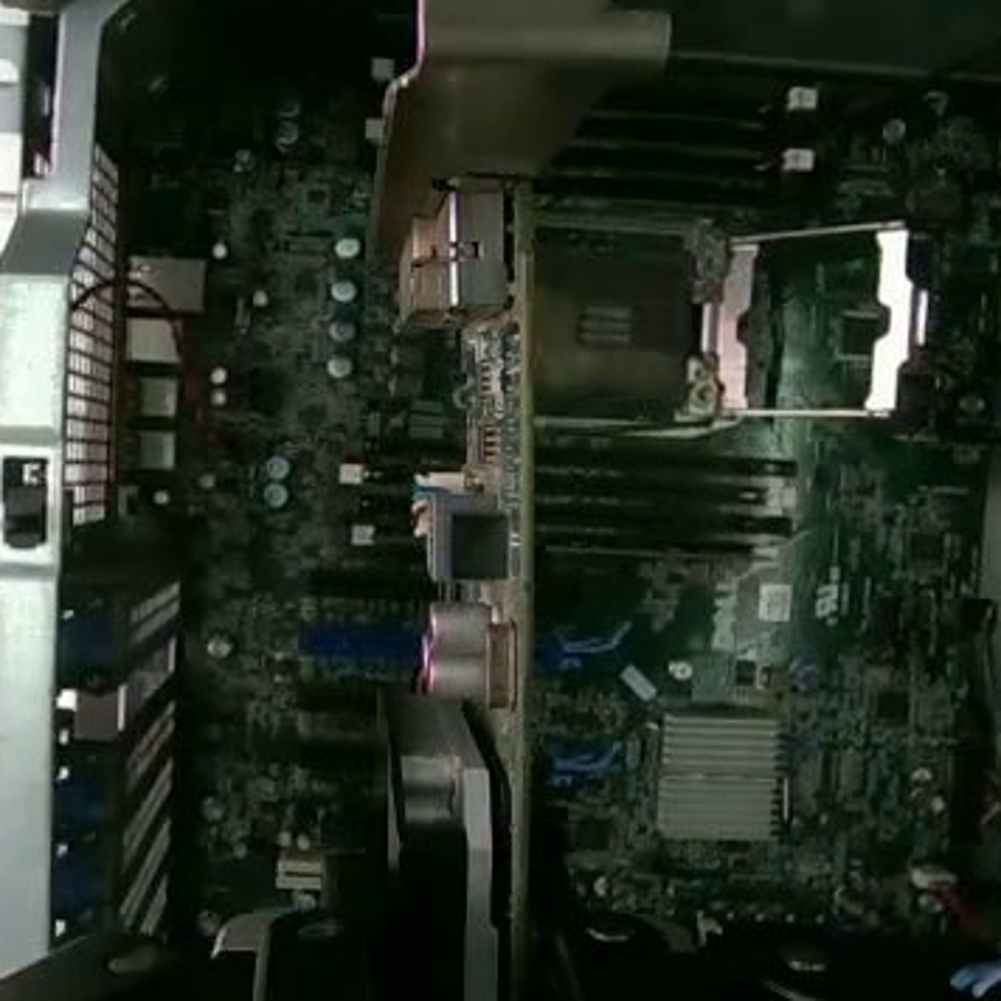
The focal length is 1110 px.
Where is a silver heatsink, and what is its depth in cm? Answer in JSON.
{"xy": [718, 777], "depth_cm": 39.4}
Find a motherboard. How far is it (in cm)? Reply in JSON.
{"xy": [811, 566], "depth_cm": 39.5}
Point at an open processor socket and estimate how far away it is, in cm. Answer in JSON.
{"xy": [712, 327], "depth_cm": 38.2}
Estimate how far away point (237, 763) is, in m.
0.395
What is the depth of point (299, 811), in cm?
39.5
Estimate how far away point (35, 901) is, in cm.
24.3
